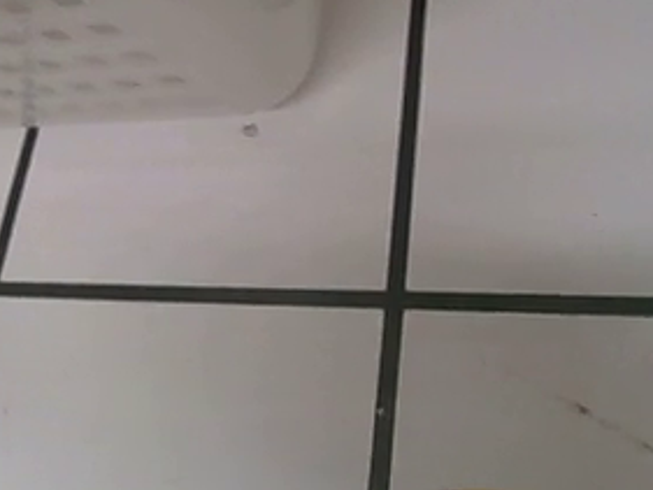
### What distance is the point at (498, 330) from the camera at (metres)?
About 0.183 metres.

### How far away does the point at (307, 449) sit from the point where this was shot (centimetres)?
About 18.3 centimetres.

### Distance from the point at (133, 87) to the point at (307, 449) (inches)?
About 3.3 inches.

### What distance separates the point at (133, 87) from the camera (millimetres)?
About 194 millimetres.

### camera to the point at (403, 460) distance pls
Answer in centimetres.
About 17.8 centimetres.

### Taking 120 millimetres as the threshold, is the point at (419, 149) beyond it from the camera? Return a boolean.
True

